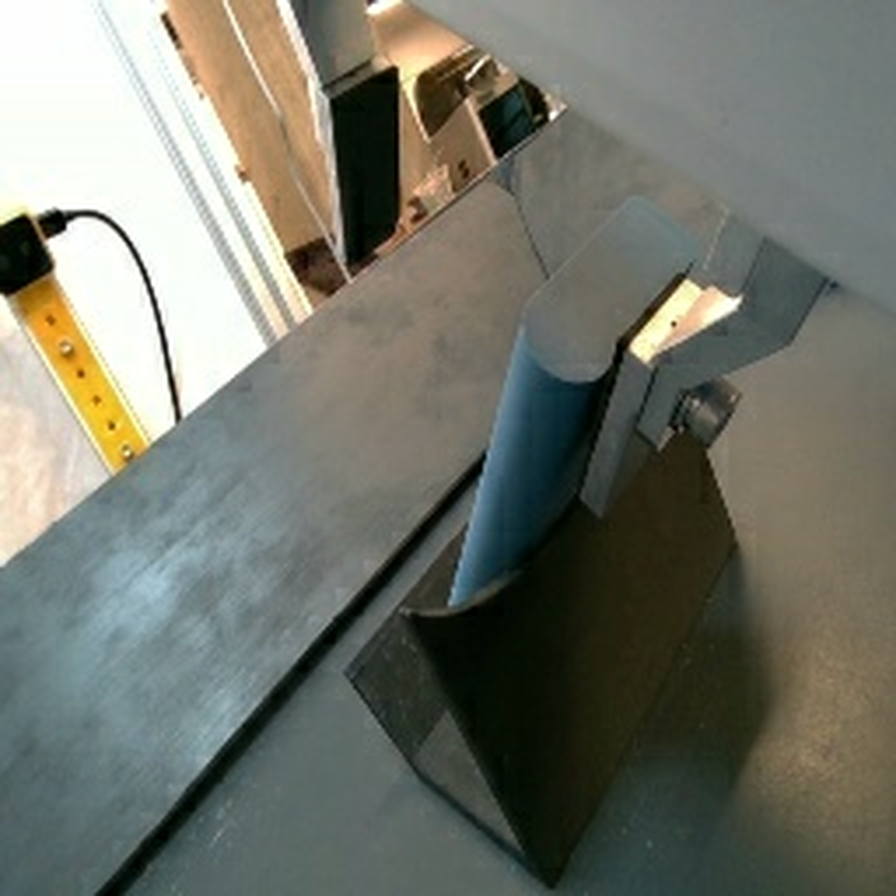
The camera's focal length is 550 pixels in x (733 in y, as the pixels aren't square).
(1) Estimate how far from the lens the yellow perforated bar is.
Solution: 45.0 cm
